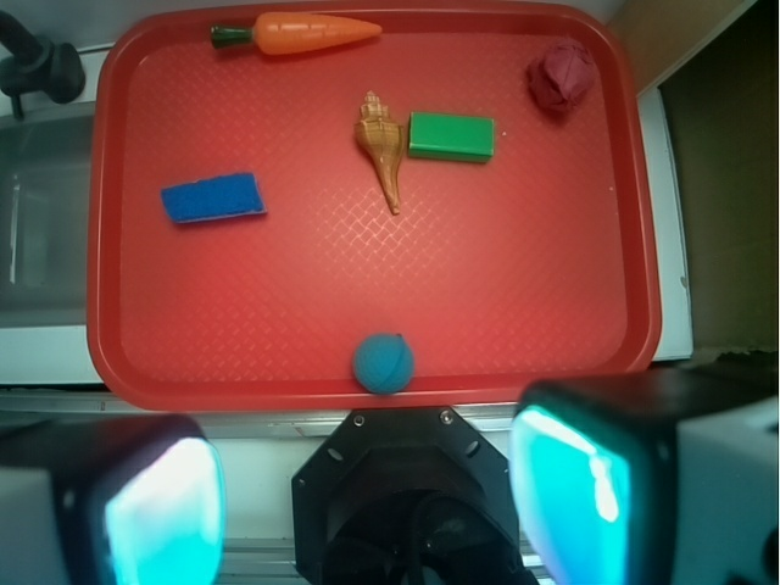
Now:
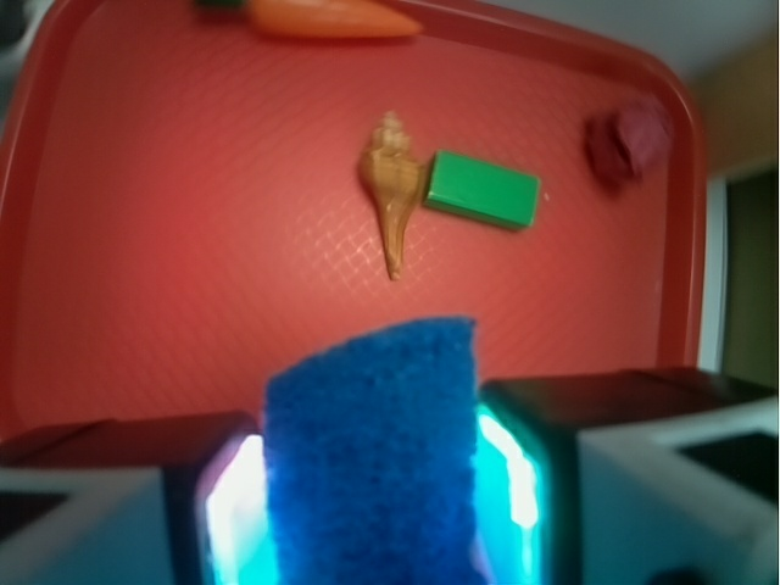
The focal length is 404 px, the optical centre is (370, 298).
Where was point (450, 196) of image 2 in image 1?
[426, 144]
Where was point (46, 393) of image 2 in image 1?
[149, 341]
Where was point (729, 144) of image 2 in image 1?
[647, 62]
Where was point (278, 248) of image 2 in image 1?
[305, 206]
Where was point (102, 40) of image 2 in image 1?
[153, 81]
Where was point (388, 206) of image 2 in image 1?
[380, 158]
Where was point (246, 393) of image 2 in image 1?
[298, 316]
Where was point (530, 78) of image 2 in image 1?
[475, 48]
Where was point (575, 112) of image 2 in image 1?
[516, 66]
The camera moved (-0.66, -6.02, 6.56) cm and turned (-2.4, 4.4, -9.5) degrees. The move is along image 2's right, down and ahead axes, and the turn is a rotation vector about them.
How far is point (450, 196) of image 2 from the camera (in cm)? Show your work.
Same point in image 1: (426, 144)
Lens distortion: small
With the camera's turn undone = (426, 144) rotated by (2.4, -4.4, 9.5) degrees = (422, 135)
Shift in y = 135 - 196 = -61 px
Pixels from centre = 135 - 298 = -163 px
Depth = (focal length × move down - pixels from centre × move ahead) / shift = (404 × (-6.02) - (-163) × 6.56) / (-61) = (-2432.08 - (-1069.28)) / (-61) = -1362.8 / (-61) = 22.3 cm
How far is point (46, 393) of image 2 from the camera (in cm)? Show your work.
Same point in image 1: (149, 341)
Lens distortion: too large to triangulate
Depth by eye ≈ 20.3 cm
